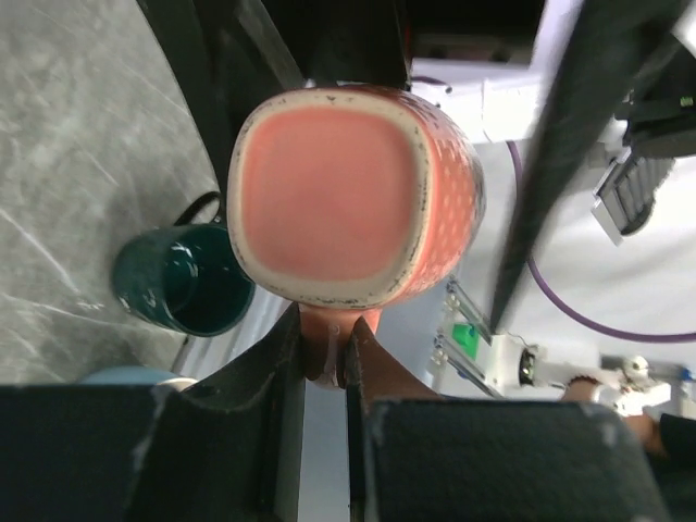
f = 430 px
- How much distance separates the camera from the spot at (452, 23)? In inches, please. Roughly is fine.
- 5 inches from the camera.
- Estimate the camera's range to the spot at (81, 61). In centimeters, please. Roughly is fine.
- The camera is 33 centimeters from the spot at (81, 61).
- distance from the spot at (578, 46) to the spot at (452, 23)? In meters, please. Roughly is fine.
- Looks like 0.07 meters.
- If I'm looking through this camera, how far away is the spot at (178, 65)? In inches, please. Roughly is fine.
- Depth: 4 inches.
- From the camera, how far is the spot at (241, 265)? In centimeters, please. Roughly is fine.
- 9 centimeters, roughly.
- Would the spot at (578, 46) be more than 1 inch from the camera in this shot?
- yep
